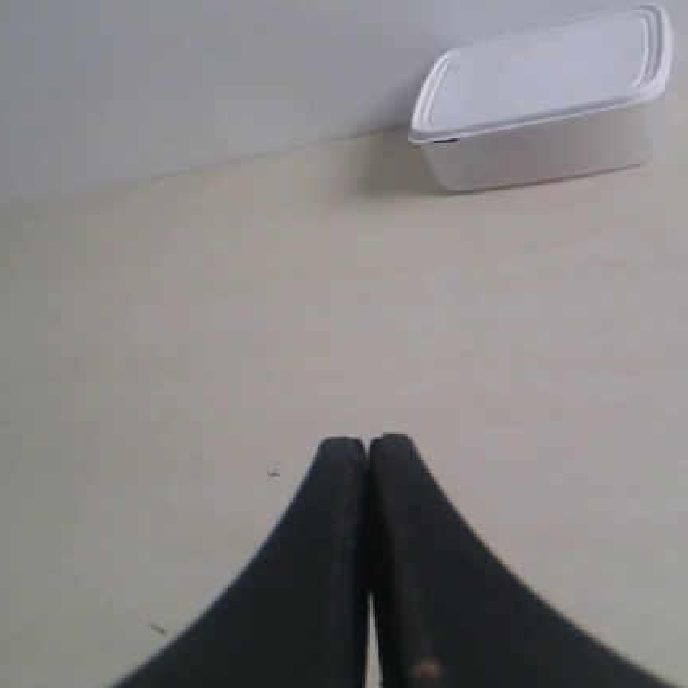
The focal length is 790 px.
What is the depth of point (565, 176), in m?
0.588
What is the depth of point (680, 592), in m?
0.349
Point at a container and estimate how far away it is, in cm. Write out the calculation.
Pixel: (552, 103)
Endpoints: (410, 128), (667, 80)
Size in the image = √((667 − 410)² + (128 − 80)²) = 261 px
True size ≈ 18.4 cm
Depth = focal length × true size ÷ size in the image = 790 × 18.4 ÷ 261 = 55.7 cm
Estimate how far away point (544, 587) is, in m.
0.374
